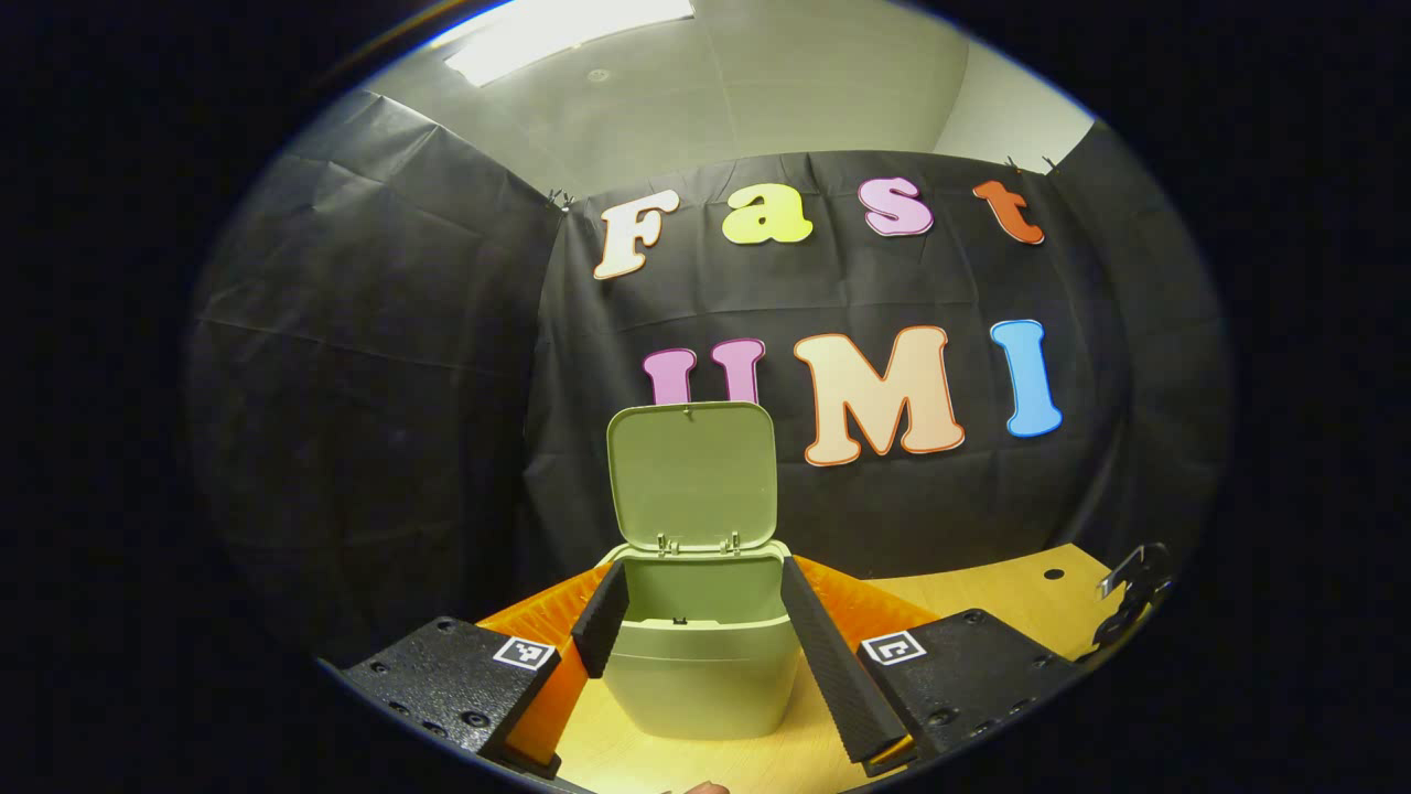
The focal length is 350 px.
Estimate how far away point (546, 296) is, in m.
0.914
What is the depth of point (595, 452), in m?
0.868
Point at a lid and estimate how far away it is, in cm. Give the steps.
Location: (692, 472)
Edges: (611, 482), (776, 473)
Span in the image = √((776 - 611)² + (482 - 473)²) = 165 px
Physical span ≈ 18.6 cm
Distance from the camera = focal length × physical span / span in the image = 350 × 18.6 / 165 = 39.5 cm
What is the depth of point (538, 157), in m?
1.468
